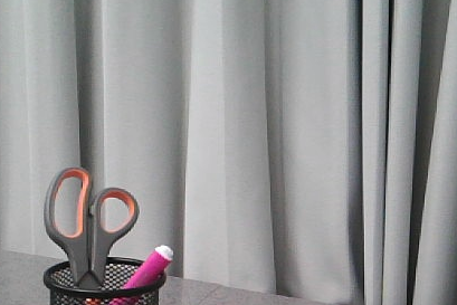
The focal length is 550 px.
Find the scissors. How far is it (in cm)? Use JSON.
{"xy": [87, 246], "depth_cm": 44.7}
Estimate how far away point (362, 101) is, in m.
0.666
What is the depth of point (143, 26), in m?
0.703
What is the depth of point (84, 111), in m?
0.776
